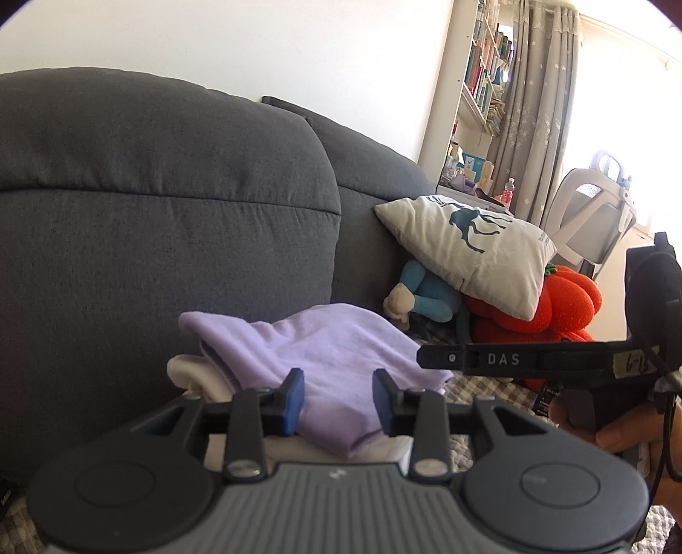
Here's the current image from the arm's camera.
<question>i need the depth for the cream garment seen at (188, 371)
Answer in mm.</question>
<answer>Around 189 mm</answer>
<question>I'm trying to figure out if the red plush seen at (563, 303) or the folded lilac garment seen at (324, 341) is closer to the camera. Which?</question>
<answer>The folded lilac garment</answer>
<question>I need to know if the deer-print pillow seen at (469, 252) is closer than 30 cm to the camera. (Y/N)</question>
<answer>N</answer>
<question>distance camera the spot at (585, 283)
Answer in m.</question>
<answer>Around 0.585 m</answer>
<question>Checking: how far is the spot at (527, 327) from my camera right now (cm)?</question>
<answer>Around 57.9 cm</answer>
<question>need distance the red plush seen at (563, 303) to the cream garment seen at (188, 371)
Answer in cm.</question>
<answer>Around 67.8 cm</answer>
